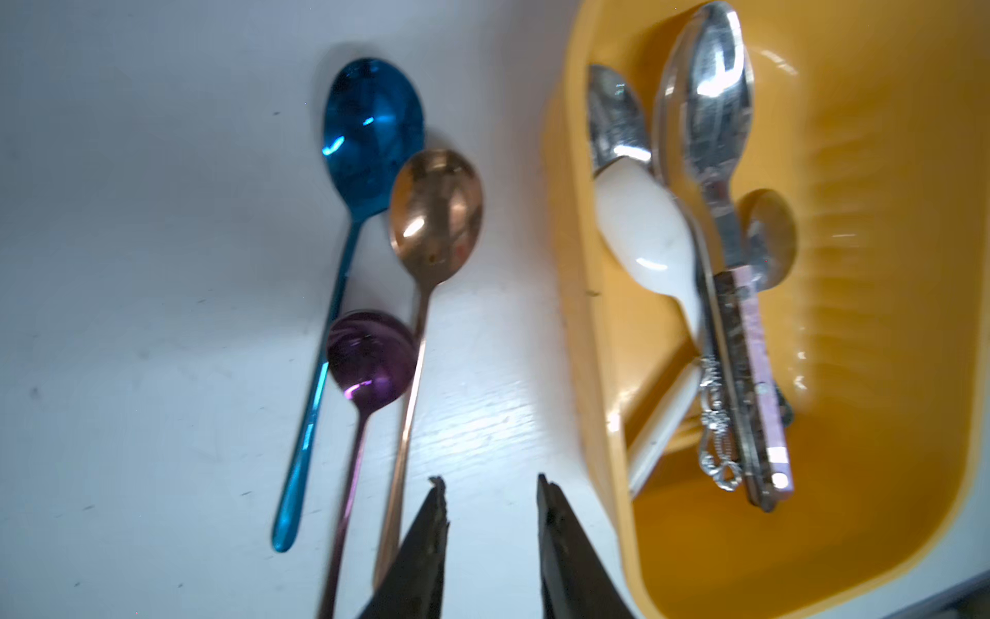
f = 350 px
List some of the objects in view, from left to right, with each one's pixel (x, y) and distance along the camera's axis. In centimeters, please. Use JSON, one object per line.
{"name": "purple spoon", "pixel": [372, 355], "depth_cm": 14.2}
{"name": "blue metal spoon", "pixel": [374, 120], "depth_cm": 12.9}
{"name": "silver spoon", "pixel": [436, 209], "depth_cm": 14.1}
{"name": "silver spoon", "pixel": [704, 106], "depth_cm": 14.2}
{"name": "silver spoon", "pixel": [771, 227], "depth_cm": 17.5}

